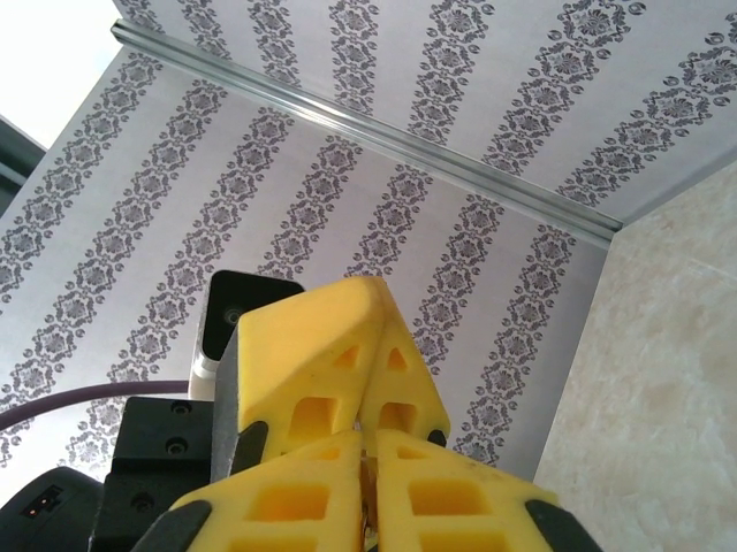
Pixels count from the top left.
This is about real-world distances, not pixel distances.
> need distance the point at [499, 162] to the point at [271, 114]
0.415 m
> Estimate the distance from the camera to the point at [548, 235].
0.776 m
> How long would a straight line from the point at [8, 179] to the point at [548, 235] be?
1.984 m
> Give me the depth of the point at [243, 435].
0.093 m
